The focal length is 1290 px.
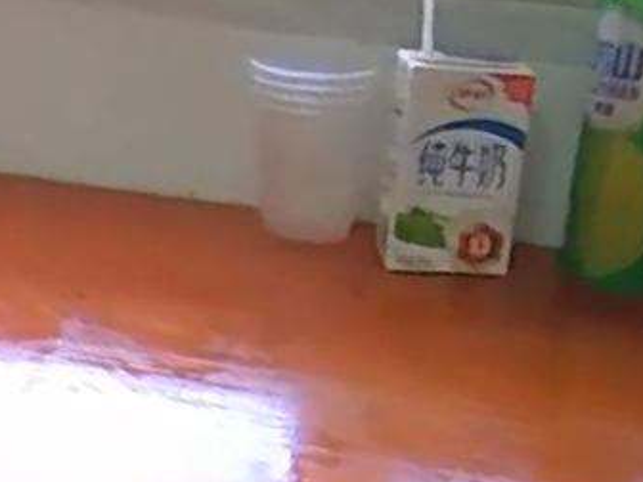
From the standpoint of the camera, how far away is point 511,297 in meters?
0.650

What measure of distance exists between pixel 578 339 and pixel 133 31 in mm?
302

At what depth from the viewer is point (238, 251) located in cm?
67.9

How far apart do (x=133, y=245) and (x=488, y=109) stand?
19.5 centimetres

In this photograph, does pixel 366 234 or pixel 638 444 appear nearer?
pixel 638 444

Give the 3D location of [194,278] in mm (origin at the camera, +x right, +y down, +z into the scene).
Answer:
(-62, 18, 629)

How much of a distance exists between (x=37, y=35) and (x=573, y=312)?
0.347m

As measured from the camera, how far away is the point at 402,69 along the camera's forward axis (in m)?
0.655

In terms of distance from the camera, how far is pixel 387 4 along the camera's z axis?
0.702m

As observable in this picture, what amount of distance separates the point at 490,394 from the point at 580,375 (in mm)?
47

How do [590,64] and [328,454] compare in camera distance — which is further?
[590,64]

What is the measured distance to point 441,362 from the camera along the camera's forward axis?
0.568 meters

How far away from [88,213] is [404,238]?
175mm

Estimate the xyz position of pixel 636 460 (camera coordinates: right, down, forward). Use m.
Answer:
(0.122, 0.085, 0.501)

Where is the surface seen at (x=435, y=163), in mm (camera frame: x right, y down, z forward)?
(58, -39, 657)

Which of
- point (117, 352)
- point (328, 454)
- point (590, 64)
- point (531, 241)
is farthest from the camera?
point (531, 241)

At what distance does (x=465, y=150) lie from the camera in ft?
2.150

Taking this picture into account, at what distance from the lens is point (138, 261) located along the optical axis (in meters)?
0.654

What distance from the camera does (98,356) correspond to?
1.800ft

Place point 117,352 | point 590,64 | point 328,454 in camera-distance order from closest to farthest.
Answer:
1. point 328,454
2. point 117,352
3. point 590,64

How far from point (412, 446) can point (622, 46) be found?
0.751 feet

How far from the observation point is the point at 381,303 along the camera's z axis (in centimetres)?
63.4
